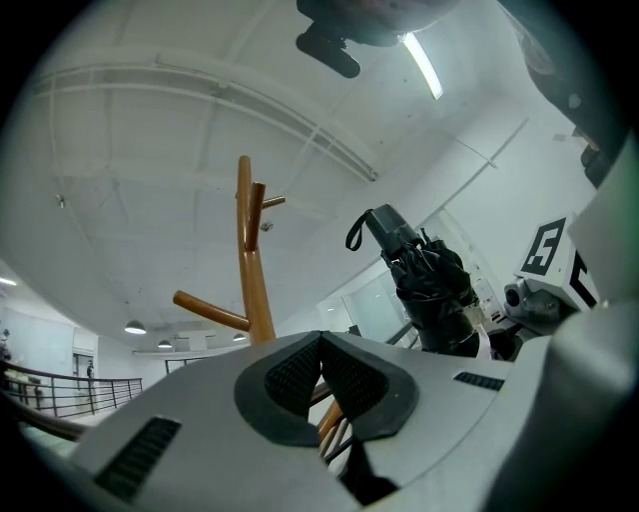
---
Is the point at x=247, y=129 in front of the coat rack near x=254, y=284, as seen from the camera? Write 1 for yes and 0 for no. 0
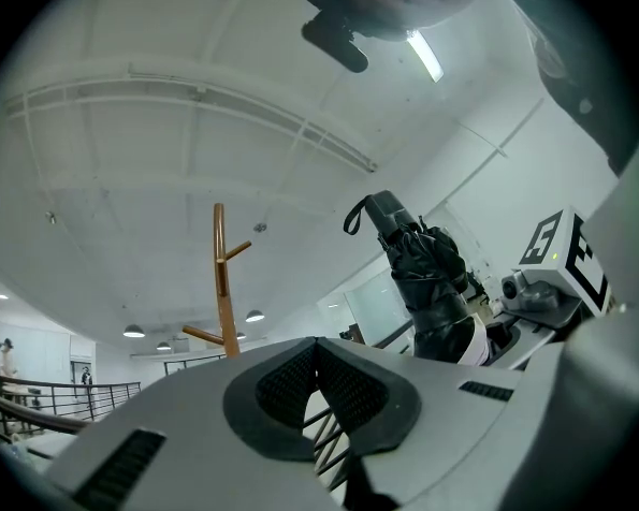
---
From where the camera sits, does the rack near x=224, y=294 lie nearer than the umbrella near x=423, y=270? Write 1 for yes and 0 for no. 0
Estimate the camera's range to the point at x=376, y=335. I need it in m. 4.21
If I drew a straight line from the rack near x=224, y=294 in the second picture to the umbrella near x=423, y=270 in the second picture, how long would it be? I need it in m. 0.37
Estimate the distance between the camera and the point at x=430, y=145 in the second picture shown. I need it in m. 1.88
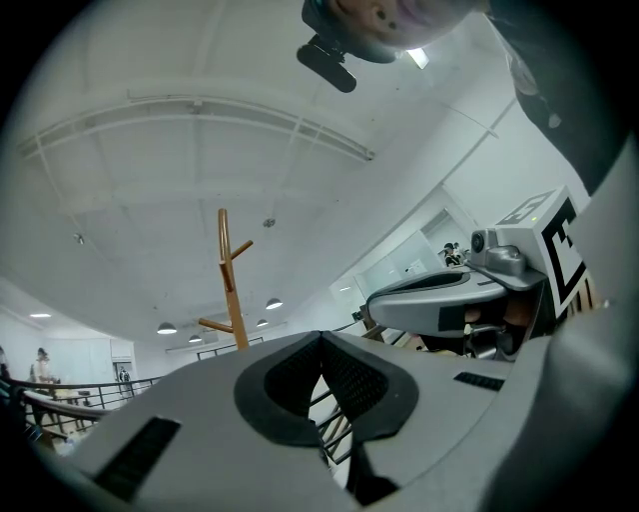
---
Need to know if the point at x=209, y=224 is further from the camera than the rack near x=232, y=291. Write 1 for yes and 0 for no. 1
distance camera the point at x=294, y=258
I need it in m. 4.22
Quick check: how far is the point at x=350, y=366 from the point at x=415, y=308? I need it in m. 0.07
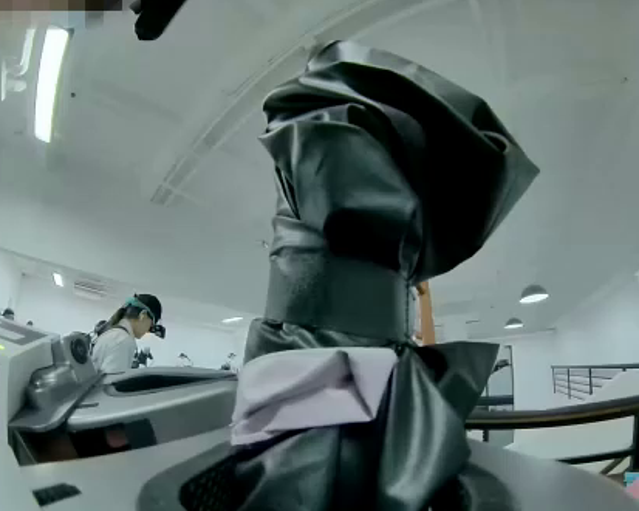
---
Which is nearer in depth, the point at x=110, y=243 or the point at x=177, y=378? point at x=177, y=378
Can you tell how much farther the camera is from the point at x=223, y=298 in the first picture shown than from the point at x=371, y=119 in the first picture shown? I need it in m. 2.14
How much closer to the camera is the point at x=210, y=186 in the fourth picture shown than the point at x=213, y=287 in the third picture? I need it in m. 0.92
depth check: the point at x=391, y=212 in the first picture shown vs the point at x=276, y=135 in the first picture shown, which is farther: point at x=276, y=135 in the first picture shown
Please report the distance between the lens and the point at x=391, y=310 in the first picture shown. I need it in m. 3.83
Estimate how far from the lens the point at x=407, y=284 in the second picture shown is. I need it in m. 0.12
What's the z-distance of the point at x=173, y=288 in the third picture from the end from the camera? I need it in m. 3.06
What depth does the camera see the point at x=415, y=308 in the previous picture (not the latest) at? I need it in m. 0.11
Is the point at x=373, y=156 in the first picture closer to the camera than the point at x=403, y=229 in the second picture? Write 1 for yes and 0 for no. 0
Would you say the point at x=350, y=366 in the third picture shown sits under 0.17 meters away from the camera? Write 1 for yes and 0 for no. 1
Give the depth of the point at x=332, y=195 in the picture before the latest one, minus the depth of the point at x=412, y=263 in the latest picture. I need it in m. 2.89
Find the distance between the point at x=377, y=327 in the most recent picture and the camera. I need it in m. 0.09
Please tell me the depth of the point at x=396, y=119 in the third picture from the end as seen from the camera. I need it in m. 1.92
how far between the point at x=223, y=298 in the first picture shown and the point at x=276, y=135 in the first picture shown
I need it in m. 4.16
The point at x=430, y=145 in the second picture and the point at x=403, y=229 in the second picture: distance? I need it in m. 2.86
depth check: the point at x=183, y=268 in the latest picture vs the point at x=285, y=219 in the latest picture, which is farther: point at x=183, y=268 in the latest picture
